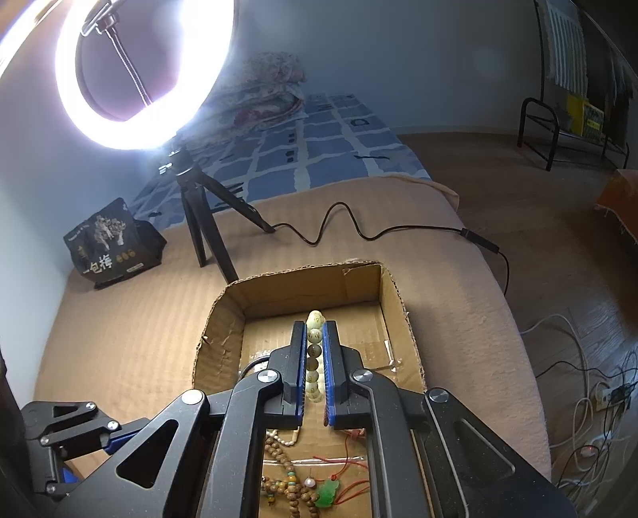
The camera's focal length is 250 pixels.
Does point (x=242, y=170) lie beyond 100 cm of the camera? True or false? false
Estimate the camera's range to the black printed bag at (x=111, y=247). No need to be exact. 36 cm
How distant is the black tripod at (x=199, y=222) from the shallow cardboard box at (x=278, y=287)? No need to be exact. 13 cm
is the black tripod at (x=199, y=222) more distant from the lens than point (x=298, y=191)
True or false? false
In this picture, how far from the camera is the shallow cardboard box at (x=278, y=287)? No need to be exact. 24 cm
